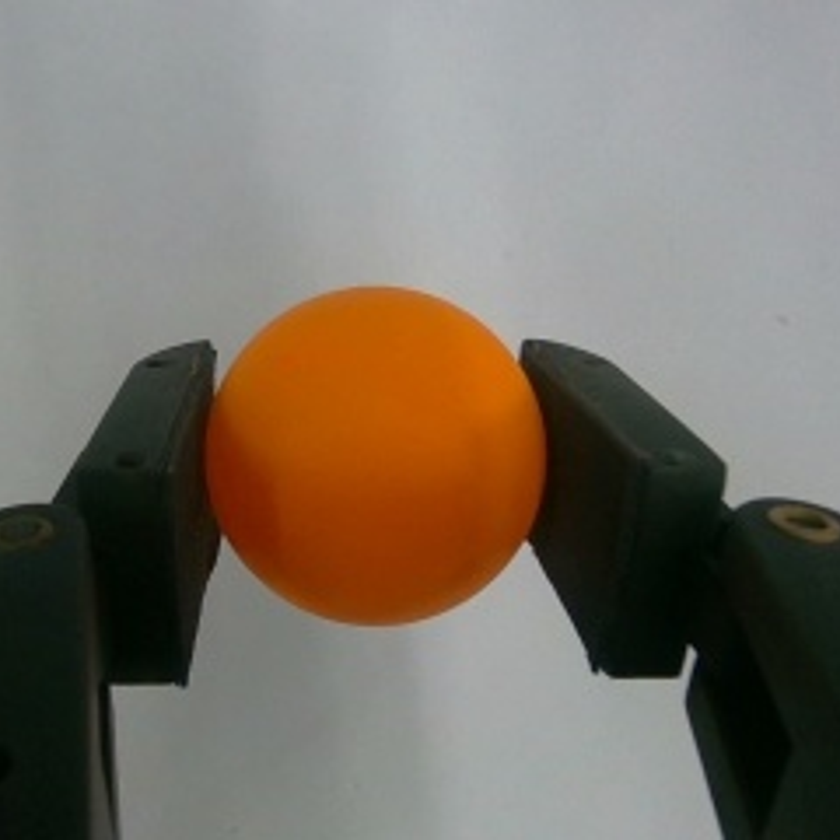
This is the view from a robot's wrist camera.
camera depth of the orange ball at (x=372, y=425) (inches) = 3.3
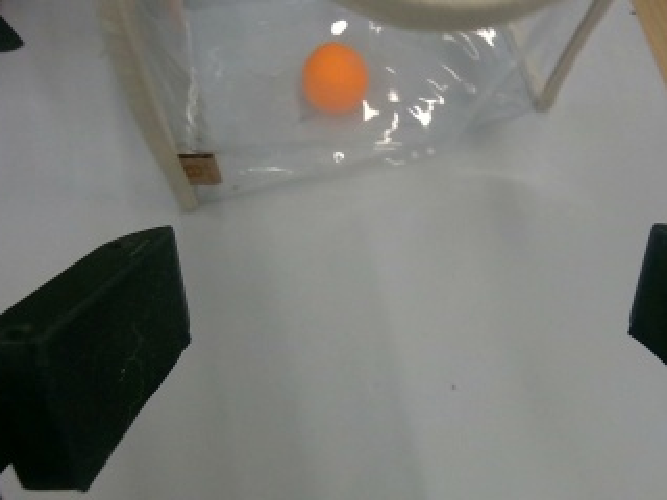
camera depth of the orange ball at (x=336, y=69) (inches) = 11.7
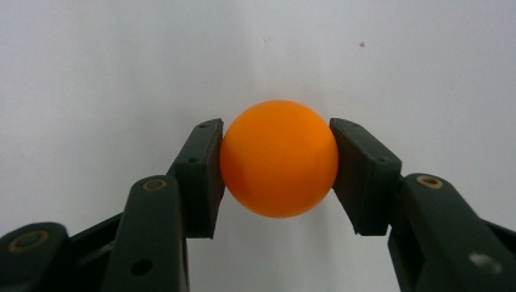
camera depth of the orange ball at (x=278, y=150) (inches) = 3.2
